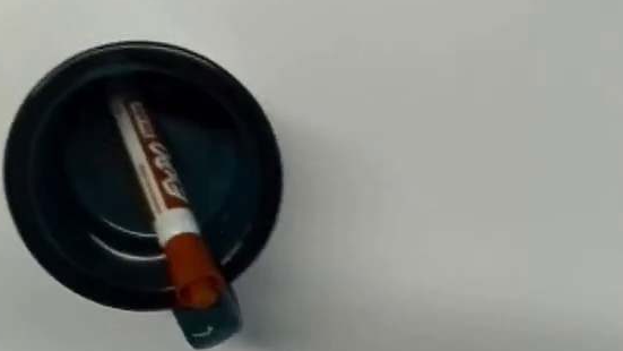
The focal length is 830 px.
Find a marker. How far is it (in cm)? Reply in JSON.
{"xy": [159, 171], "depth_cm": 33.6}
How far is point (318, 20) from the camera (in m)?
0.391
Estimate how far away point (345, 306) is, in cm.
43.3
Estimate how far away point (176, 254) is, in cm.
31.8
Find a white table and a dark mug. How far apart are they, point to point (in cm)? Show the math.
White table: at (530, 228), depth ~ 43.4 cm
Dark mug: at (22, 216), depth ~ 31.3 cm
Difference in the image plane ~ 22.6 cm
Depth difference = 43.4 - 31.3 = 12.1 cm
Distance = sqrt(difference in the image plane**2 + depth difference**2) = sqrt(22.6**2 + 12.1**2) = 25.6 cm
